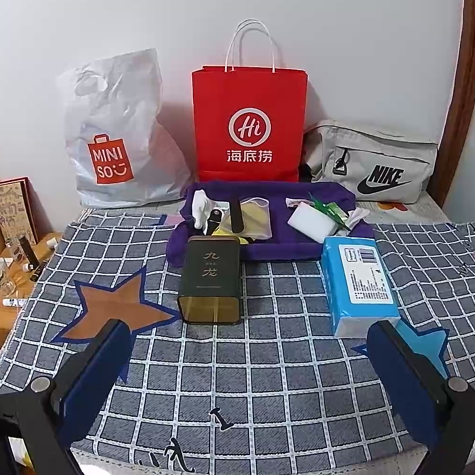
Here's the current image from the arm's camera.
How much is the width of the dark green tin? Use a full sentence.
The breadth of the dark green tin is about 3.1 inches.

Who's closer to the camera, the tabletop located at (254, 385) or the green packet? Use a full sentence.
From the camera's viewpoint, the closer of the tabletop and the green packet is the tabletop.

Estimate the camera's range to the white plastic bag located at (116, 134). Use a full sentence.
In this image, the depth of the white plastic bag located at (116, 134) is roughly 18.1 inches.

Depth of the yellowish pouch from the viewer? Use a full sentence.
From the viewpoint of this photo, the yellowish pouch is 20.6 inches away.

The red paper bag located at (249, 124) to the dark green tin located at (211, 278), how far? Use a full sentence.
distance from the red paper bag located at (249, 124) to the dark green tin is roughly 13.5 inches

What is the depth value of the white sponge block? Use a full sentence.
The z-distance from the camera to the white sponge block is 20.2 inches.

